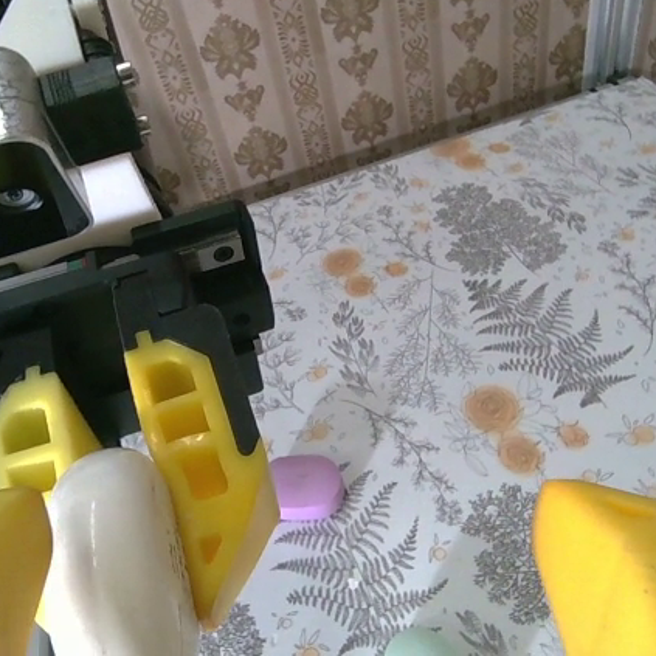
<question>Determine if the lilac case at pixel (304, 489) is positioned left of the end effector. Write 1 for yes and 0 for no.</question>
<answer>0</answer>
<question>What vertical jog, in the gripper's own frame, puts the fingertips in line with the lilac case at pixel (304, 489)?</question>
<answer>down 22.7 centimetres</answer>
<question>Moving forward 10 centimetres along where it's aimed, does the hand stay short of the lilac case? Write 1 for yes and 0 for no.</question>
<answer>1</answer>
